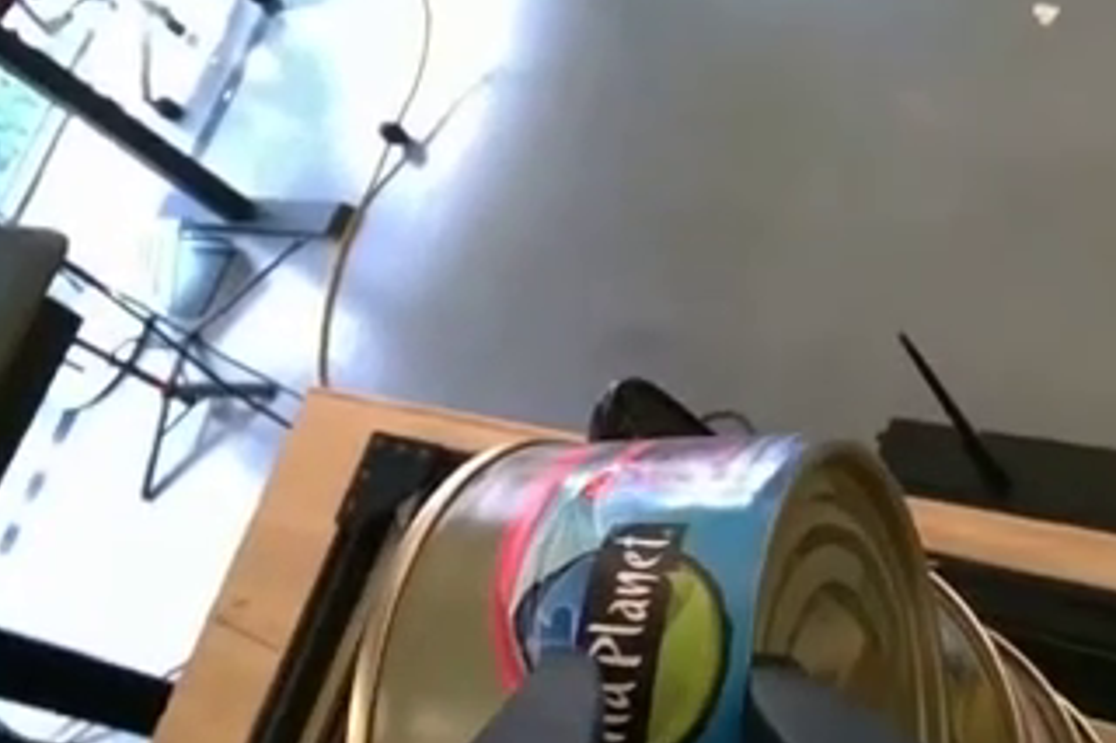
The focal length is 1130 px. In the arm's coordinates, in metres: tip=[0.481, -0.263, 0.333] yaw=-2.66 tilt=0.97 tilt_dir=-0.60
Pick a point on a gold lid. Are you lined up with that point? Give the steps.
Gold lid: pixel (856, 626)
Where the gripper would land if it went straight down: (683, 700)
Offset right in the image ~ 0.011 m
Offset up in the image ~ 0.012 m
Image right, in the arm's axes = (cos(yaw), sin(yaw)) = (cos(-2.66), sin(-2.66)) = (-0.886, -0.463)
Image up, in the arm's axes = (-sin(yaw), cos(yaw)) = (0.463, -0.886)
Move = offset right * image right + offset up * image up = 0.011 * (-0.886, -0.463) + 0.012 * (0.463, -0.886) = (-0.004, -0.016) m
Target = tip + move = (0.481, -0.263) + (-0.004, -0.016) = (0.477, -0.279) m
Length of the move = sqrt((-0.004)**2 + (-0.016)**2) = 0.016 m
Lined up (within 0.02 m)? 0.016 < 0.02, so yes
